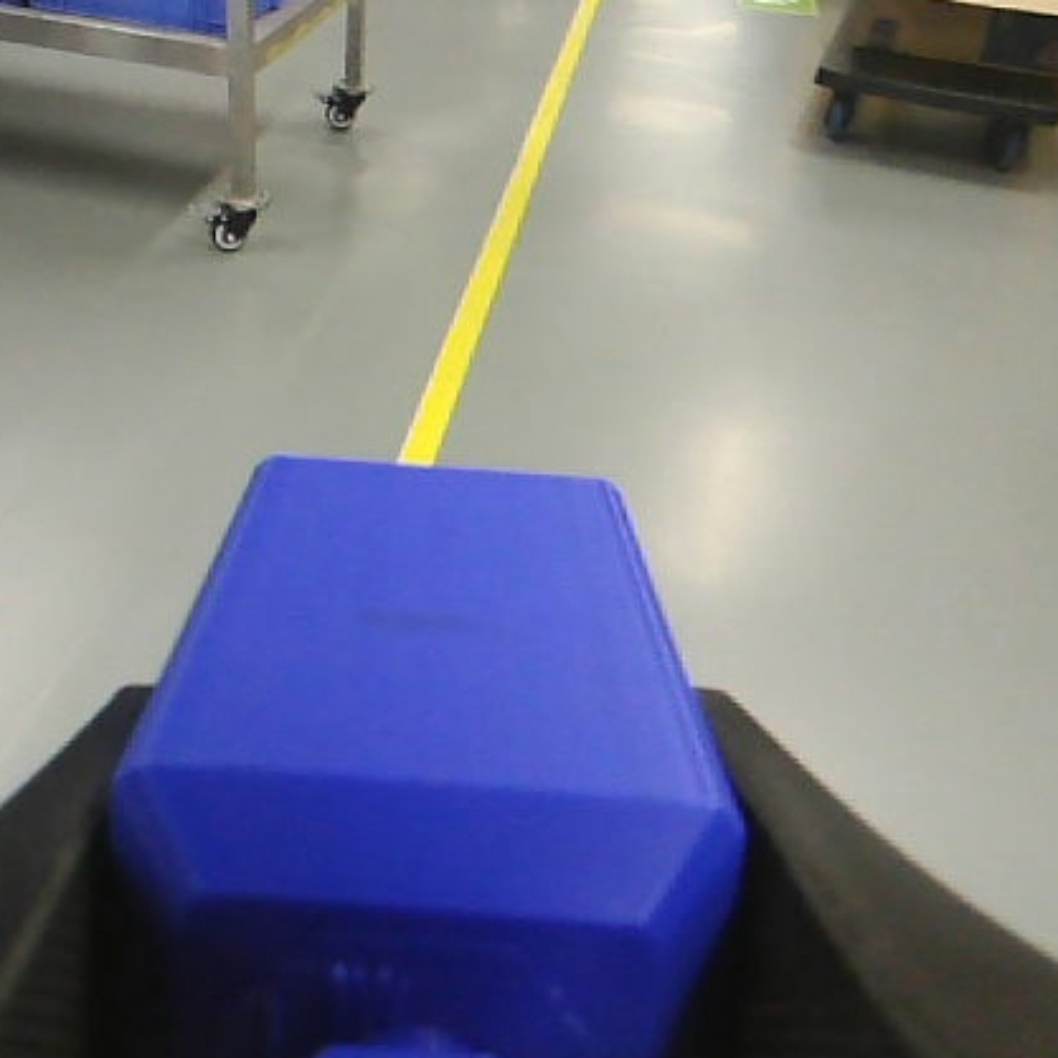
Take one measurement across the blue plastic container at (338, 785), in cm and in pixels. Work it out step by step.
True span ≈ 4.6 cm
Endpoints: (115, 783), (732, 791)
Span in pixels = √((732 − 115)² + (791 − 783)²) = 617 px
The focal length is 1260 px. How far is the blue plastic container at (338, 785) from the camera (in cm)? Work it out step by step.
Distance from the camera = focal length × true span / span in pixels = 1260 × 4.6 / 617 = 9.4 cm
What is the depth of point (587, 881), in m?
0.088
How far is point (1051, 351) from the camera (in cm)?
239.4
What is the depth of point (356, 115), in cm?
315.3
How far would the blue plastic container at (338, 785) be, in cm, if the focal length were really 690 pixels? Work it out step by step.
Distance from the camera = focal length × true span / span in pixels = 690 × 4.6 / 617 = 5.1 cm
